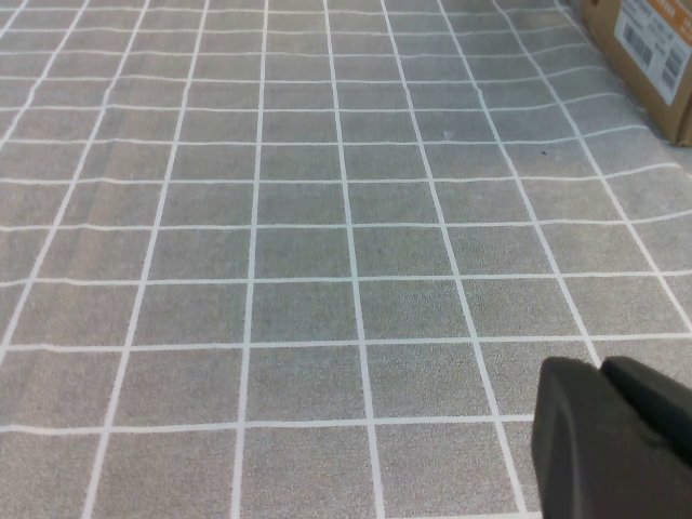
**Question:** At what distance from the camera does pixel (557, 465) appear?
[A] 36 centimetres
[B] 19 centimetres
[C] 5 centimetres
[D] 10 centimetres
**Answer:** [D]

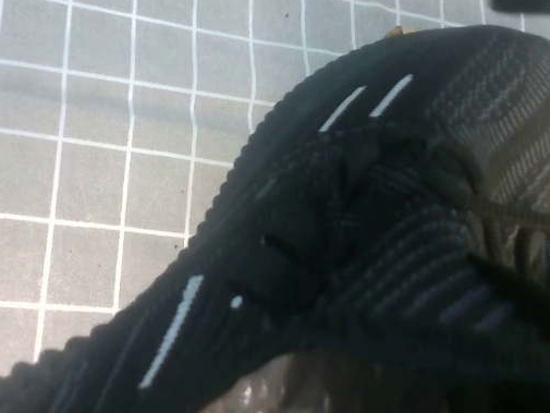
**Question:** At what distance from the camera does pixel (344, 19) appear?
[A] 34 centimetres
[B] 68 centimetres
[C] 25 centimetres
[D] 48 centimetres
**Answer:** [D]

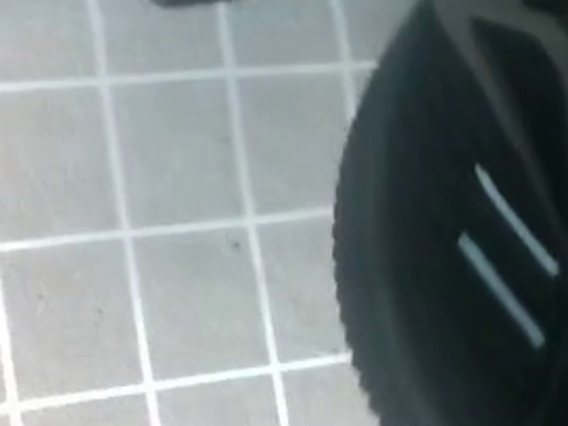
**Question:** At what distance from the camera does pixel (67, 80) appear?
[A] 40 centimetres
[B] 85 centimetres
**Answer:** [A]

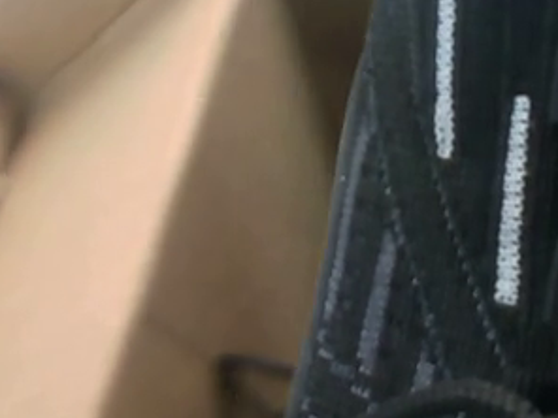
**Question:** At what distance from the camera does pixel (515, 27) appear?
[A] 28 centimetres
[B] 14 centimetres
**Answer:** [B]

